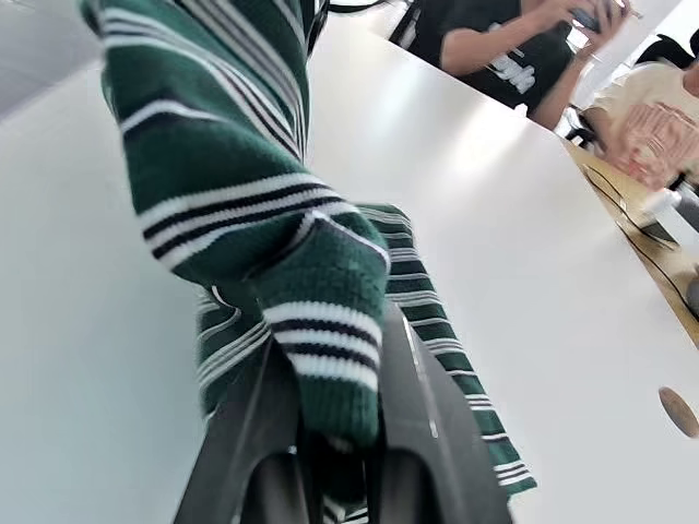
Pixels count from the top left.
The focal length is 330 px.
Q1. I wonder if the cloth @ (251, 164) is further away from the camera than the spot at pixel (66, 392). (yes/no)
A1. No.

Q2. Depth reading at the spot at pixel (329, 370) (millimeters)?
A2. 58 millimeters.

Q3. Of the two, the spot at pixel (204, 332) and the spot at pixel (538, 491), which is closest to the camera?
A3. The spot at pixel (204, 332).

